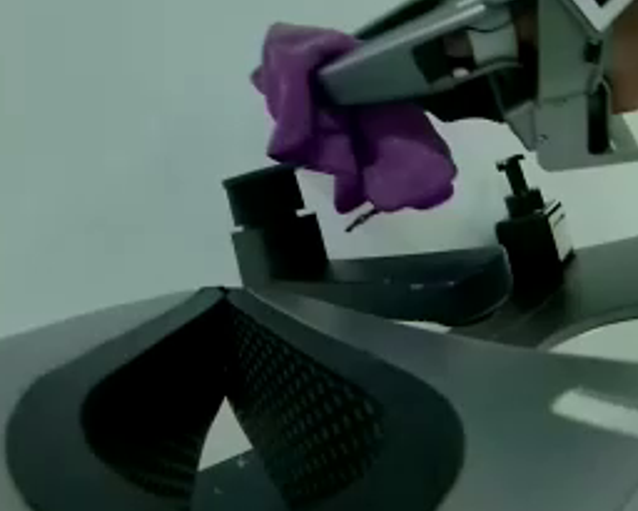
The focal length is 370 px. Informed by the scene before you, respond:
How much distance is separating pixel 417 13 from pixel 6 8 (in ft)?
0.95

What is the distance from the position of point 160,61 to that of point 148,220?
0.12 m

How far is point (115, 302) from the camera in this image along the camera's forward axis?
22.4cm

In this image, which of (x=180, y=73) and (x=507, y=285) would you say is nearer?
(x=507, y=285)

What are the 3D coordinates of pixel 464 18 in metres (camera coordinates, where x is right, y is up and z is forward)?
(0.070, 0.097, 0.144)

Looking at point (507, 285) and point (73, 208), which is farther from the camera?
point (73, 208)

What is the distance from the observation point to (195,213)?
0.841 feet

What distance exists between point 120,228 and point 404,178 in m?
0.18

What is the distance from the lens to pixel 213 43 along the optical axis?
26.5cm

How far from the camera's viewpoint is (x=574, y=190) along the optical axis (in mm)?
627

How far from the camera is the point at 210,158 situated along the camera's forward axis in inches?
10.37

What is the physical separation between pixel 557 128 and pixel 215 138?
222mm

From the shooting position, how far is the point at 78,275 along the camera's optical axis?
0.688 feet

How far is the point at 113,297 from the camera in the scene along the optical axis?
223 millimetres

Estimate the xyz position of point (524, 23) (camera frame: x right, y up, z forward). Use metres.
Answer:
(0.098, 0.094, 0.143)

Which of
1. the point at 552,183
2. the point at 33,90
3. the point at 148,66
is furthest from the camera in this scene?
the point at 552,183

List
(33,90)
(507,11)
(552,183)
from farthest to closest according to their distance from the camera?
(552,183) → (33,90) → (507,11)

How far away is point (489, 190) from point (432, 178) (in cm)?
29.8

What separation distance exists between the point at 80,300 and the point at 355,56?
216 mm

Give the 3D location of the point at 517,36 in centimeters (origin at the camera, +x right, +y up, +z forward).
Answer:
(9.7, 9.1, 15.0)

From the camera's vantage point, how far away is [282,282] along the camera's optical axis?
0.21 m

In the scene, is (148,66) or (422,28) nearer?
(422,28)

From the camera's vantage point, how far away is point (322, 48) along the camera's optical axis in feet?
0.61
